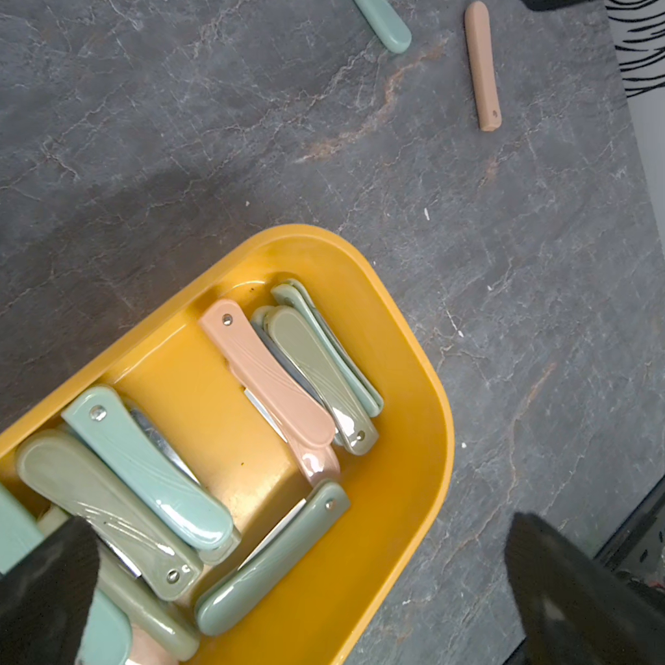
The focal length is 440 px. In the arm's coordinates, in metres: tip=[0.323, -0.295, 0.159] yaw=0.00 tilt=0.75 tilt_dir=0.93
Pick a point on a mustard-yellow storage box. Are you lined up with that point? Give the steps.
Mustard-yellow storage box: at (423, 501)
Spot straight below the gripper: (158, 423)
Offset right in the picture ≈ 0.125 m
Offset up in the picture ≈ -0.039 m
Picture right, in the arm's axes = (cos(yaw), sin(yaw)) = (cos(0.00), sin(0.00)) = (1.000, 0.000)
Picture up, in the arm's axes = (-sin(yaw), cos(yaw)) = (0.000, 1.000)
Move = offset right × picture right + offset up × picture up = 0.125 × (1.000, 0.000) + (-0.039) × (0.000, 1.000) = (0.125, -0.039) m
New position = tip + move = (0.323, -0.295) + (0.125, -0.039) = (0.448, -0.334) m
Distance to move = √(0.125² + (-0.039)²) = 0.131 m
Lined up (within 0.02 m)? 0.131 ≥ 0.02, so no
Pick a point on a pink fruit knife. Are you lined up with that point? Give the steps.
Pink fruit knife: at (483, 70)
Spot straight below the gripper: (158, 423)
Offset right in the picture ≈ 0.248 m
Offset up in the picture ≈ 0.244 m
Picture right, in the arm's axes = (cos(yaw), sin(yaw)) = (cos(0.00), sin(0.00)) = (1.000, 0.000)
Picture up, in the arm's axes = (-sin(yaw), cos(yaw)) = (0.000, 1.000)
Move = offset right × picture right + offset up × picture up = 0.248 × (1.000, 0.000) + 0.244 × (0.000, 1.000) = (0.248, 0.244) m
New position = tip + move = (0.323, -0.295) + (0.248, 0.244) = (0.571, -0.051) m
Distance to move = √(0.248² + 0.244²) = 0.348 m
Lined up (within 0.02 m)? 0.348 ≥ 0.02, so no
